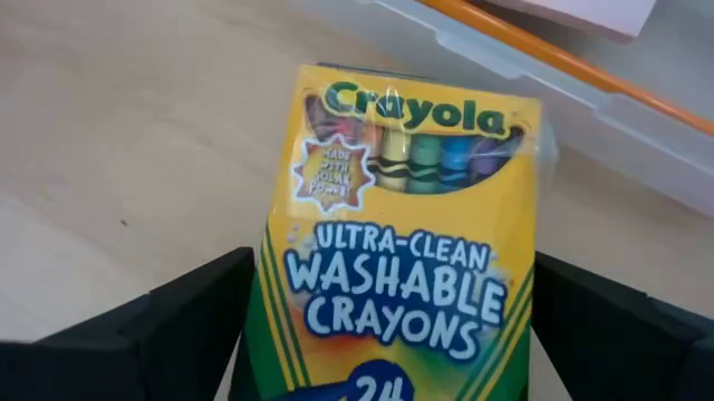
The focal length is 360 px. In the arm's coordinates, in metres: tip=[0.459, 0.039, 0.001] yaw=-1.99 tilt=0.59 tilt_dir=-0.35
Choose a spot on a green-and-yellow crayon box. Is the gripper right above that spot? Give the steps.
Green-and-yellow crayon box: at (402, 223)
Where the gripper would land: (392, 263)
Offset right in the picture ~ 0.001 m
Offset up in the picture ~ 0.009 m
Picture right, in the arm's axes = (cos(yaw), sin(yaw)) = (cos(-1.99), sin(-1.99)) = (-0.407, -0.913)
Picture up, in the arm's axes = (-sin(yaw), cos(yaw)) = (0.913, -0.407)
Move = offset right * picture right + offset up * picture up = 0.001 * (-0.407, -0.913) + 0.009 * (0.913, -0.407) = (0.008, -0.005) m
New position = tip + move = (0.459, 0.039) + (0.008, -0.005) = (0.467, 0.034) m
Length of the move = sqrt(0.008**2 + (-0.005)**2) = 0.009 m
Lined up (within 0.02 m)? 0.009 < 0.02, so yes
